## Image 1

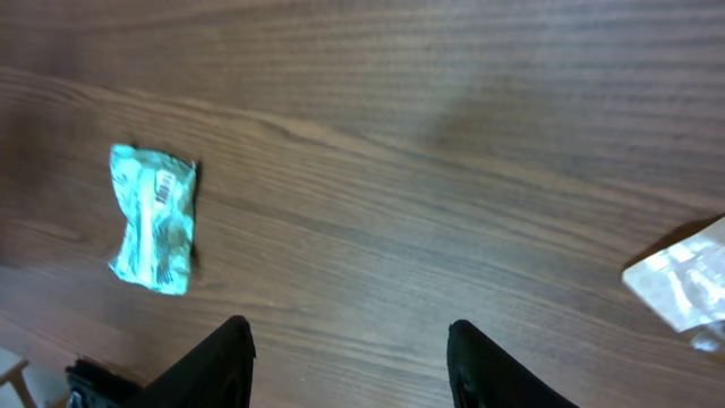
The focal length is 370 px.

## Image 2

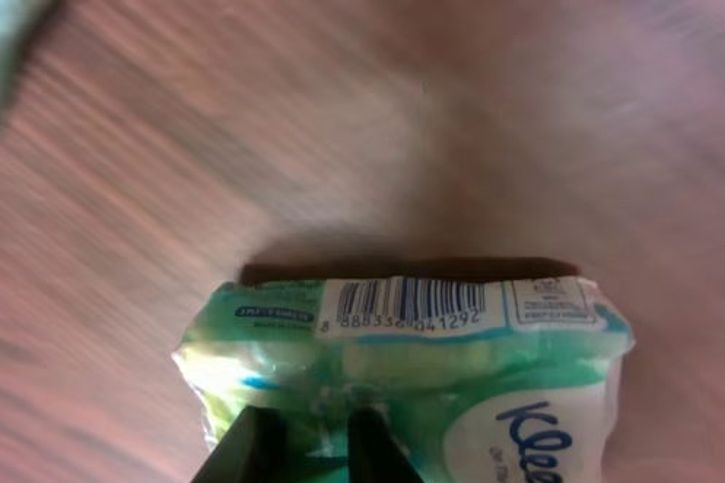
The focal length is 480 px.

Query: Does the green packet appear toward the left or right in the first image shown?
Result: Left.
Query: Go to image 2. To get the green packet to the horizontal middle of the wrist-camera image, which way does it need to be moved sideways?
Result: Left.
